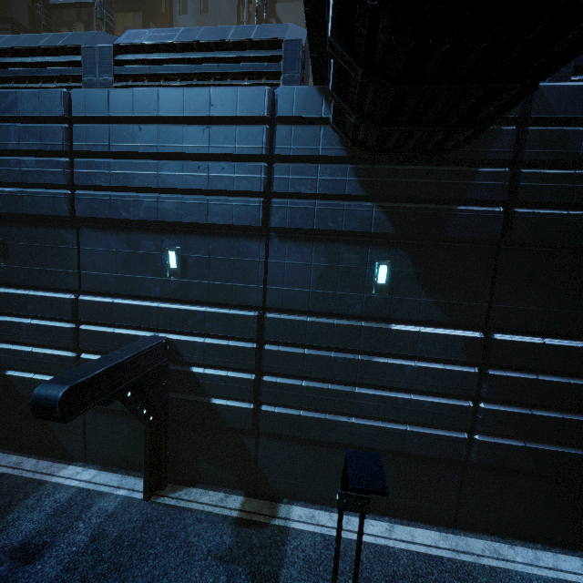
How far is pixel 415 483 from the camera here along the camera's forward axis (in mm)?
8477

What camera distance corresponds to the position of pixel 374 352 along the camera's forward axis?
8000mm

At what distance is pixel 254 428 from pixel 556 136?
35.8 ft

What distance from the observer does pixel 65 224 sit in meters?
9.07

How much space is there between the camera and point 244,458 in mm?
9172

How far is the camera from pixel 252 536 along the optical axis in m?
7.93

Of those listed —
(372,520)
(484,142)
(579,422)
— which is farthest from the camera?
(372,520)

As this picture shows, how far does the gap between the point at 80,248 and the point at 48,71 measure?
17.5 ft

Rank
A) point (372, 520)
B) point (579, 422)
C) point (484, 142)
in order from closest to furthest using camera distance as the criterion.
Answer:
point (484, 142), point (579, 422), point (372, 520)

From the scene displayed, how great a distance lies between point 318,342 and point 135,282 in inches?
231

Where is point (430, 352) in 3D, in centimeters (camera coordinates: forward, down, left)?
(776, 161, -370)

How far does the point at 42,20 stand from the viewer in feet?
62.2

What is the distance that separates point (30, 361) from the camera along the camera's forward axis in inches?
379

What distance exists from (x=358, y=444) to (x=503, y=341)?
4763 millimetres

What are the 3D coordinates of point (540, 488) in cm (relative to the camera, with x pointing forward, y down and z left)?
(799, 540, -683)

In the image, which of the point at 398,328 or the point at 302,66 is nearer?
the point at 398,328

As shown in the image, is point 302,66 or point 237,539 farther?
point 302,66

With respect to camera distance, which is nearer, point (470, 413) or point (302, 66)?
point (470, 413)

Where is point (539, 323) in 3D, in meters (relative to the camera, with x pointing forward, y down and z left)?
(7.49, 0.83, -6.38)

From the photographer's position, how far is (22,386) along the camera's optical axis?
9.80m

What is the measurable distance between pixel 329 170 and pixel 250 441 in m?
8.26

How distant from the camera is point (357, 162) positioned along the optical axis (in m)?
7.64

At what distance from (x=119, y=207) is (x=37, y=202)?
275 cm
